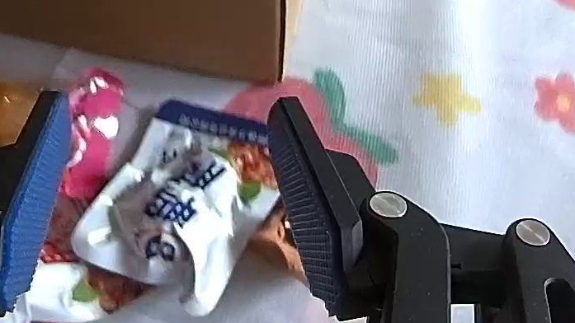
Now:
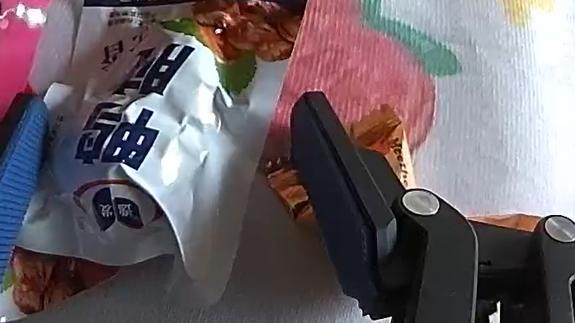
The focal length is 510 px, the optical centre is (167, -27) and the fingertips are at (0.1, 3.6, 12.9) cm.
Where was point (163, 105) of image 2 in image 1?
[203, 197]
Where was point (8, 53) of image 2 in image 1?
[93, 153]
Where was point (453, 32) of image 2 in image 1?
[395, 132]
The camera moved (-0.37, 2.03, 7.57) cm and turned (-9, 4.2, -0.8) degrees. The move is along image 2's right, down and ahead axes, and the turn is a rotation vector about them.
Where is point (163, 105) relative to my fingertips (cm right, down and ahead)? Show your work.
Same point in image 1: (203, 197)
Lens distortion: too large to triangulate
Depth by eye ~ 10.8 cm
Right of the camera = (x - centre x) * depth / focal length = (163 - 167) * 10.8 / 510 = -0.1 cm
Down from the camera = (y - centre y) * depth / focal length = (105 - (-27)) * 10.8 / 510 = 2.8 cm
Offset = (right, down, depth) - fingertips = (-0.1, 2.8, 10.8) - (0.1, 3.6, 12.9) = (-0.2, -0.8, -2.1) cm
Between the fingers? maybe
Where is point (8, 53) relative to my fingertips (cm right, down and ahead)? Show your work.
Same point in image 1: (93, 153)
Lens distortion: small
With the camera's turn undone = (93, 153) rotated by (9, -4.2, 0.8) degrees = (56, 67)
Parallax in x = 56 - 8 = 48 px
Pixels from centre = 56 - 167 = -111 px
Depth = (focal length * move right - pixels from centre * move ahead) / parallax = (510 * (-0.37) - (-111) * 7.57) / 48 = (-188.7 - (-840.27)) / 48 = 651.57 / 48 = 13.6 cm
Right of the camera ~ -4.4 cm
Down from the camera ~ 2.2 cm
Offset = (right, down, depth) - fingertips = (-4.4, 2.2, 13.6) - (0.1, 3.6, 12.9) = (-4.5, -1.4, 0.7) cm
Between the fingers? maybe
